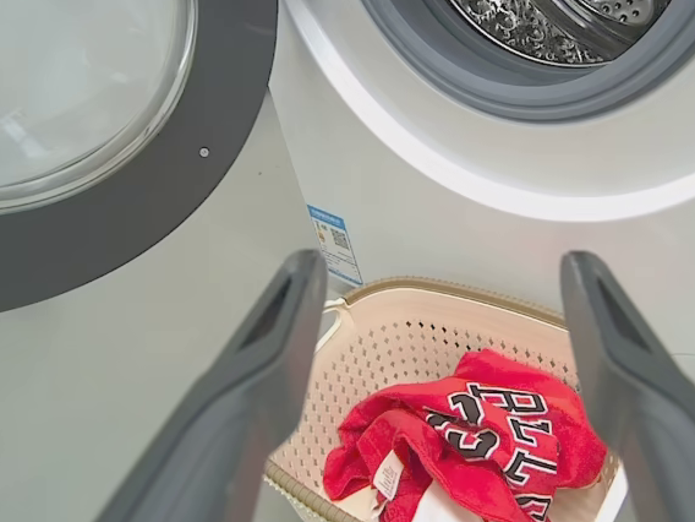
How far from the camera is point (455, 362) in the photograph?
0.600 meters

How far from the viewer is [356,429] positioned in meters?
0.604

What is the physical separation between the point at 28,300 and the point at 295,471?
0.264 meters

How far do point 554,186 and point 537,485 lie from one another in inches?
9.60

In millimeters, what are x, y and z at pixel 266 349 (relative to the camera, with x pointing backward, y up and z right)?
(-93, -13, -12)

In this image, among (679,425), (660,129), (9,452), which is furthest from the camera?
(9,452)

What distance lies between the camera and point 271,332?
96mm

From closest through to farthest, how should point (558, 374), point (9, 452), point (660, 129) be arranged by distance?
point (660, 129) → point (558, 374) → point (9, 452)

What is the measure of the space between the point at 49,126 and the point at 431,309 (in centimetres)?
35.4

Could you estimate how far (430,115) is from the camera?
21.12 inches

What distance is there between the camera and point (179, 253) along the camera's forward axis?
1.035 metres

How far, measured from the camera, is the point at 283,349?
9.3cm

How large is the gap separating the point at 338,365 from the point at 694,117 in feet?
1.256

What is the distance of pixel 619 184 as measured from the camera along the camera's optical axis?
440 mm

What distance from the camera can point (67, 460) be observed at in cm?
72.5

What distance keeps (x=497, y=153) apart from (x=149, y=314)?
61.1 centimetres

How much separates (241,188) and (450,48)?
2.498ft

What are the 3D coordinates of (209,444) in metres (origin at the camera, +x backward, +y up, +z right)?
(-0.080, -0.024, -0.018)

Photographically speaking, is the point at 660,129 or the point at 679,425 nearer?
the point at 679,425

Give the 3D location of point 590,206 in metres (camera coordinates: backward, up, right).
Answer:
(-0.460, 0.044, 0.192)

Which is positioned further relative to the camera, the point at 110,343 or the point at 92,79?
the point at 110,343

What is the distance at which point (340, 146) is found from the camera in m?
0.632
